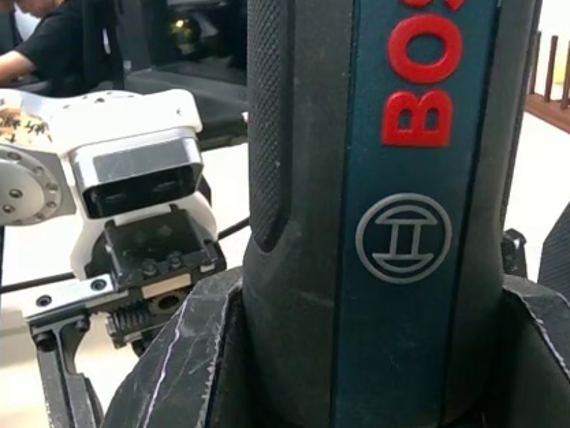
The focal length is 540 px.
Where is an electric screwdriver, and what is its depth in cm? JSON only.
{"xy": [392, 21], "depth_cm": 5.8}
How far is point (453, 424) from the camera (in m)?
0.077
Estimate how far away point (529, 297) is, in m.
0.076
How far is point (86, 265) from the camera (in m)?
0.223
